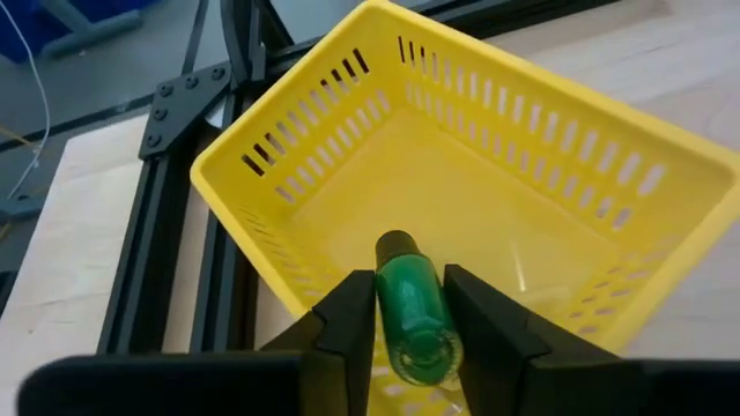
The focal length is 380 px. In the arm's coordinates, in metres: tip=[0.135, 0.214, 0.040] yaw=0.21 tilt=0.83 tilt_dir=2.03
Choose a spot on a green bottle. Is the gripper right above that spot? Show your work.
Green bottle: pixel (413, 311)
Where the gripper would land: (407, 277)
Gap right in the image ≈ 0.004 m
Gap up in the image ≈ -0.013 m
Image right, in the arm's axes = (cos(yaw), sin(yaw)) = (cos(0.21), sin(0.21)) = (0.978, 0.208)
Image up, in the arm's axes = (-sin(yaw), cos(yaw)) = (-0.208, 0.978)
Move = gap right * image right + gap up * image up = 0.004 * (0.978, 0.208) + (-0.013) * (-0.208, 0.978) = (0.007, -0.012) m
New position = tip + move = (0.135, 0.214) + (0.007, -0.012) = (0.142, 0.202) m
Distance to move = sqrt(0.007^2 + (-0.012)^2) = 0.014 m
Lined up (within 0.02 m)? 0.014 < 0.02, so yes
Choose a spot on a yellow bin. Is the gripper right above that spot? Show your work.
Yellow bin: pixel (348, 151)
Where the gripper would land: (407, 277)
Gap right in the image ≈ -0.037 m
Gap up in the image ≈ 0.085 m
Image right, in the arm's axes = (cos(yaw), sin(yaw)) = (cos(0.21), sin(0.21)) = (0.978, 0.208)
Image up, in the arm's axes = (-sin(yaw), cos(yaw)) = (-0.208, 0.978)
Move = gap right * image right + gap up * image up = -0.037 * (0.978, 0.208) + 0.085 * (-0.208, 0.978) = (-0.054, 0.075) m
New position = tip + move = (0.135, 0.214) + (-0.054, 0.075) = (0.081, 0.289) m
Distance to move = sqrt((-0.054)^2 + 0.075^2) = 0.092 m
Lined up (within 0.02 m)? 0.092 >= 0.02, so no
